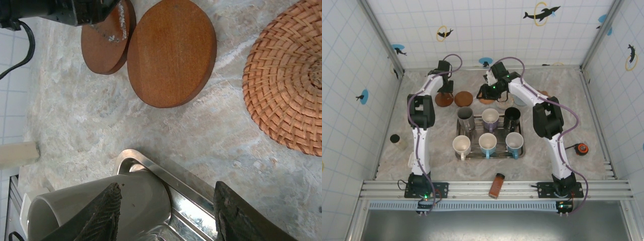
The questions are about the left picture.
Of pixel <42, 13> and the woven coaster @ <286, 75>, the one nearer the lens is the woven coaster @ <286, 75>.
Pixel <8, 161> is at a depth of 40.2 cm.
The camera is separated from pixel <191, 146> by 19.8 cm.
Taking depth into account, the woven coaster @ <286, 75> and pixel <266, 208> are 10.5 cm apart.
